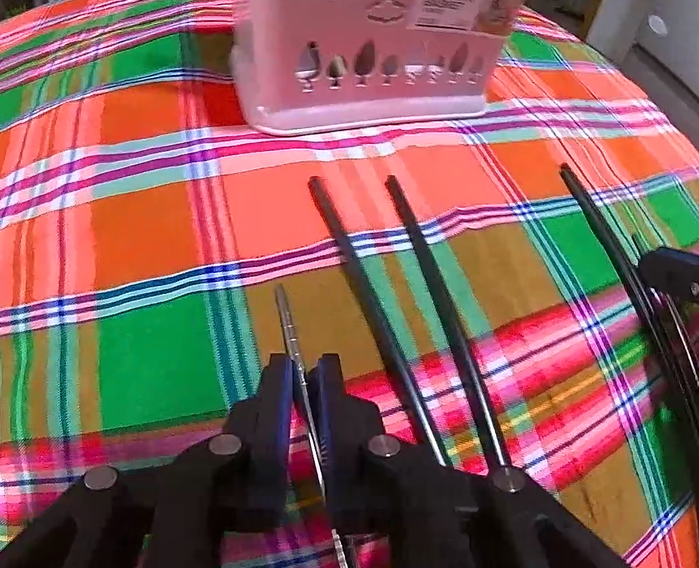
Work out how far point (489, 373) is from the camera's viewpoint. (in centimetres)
It's about 13.8 cm away.
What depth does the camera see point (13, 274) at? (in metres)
That's 0.122 m.
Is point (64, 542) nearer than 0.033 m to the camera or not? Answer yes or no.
no
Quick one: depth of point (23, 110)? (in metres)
About 0.169 m.
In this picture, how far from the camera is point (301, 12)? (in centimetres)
About 13.7 cm.
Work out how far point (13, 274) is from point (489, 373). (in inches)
My estimate is 7.5 in.
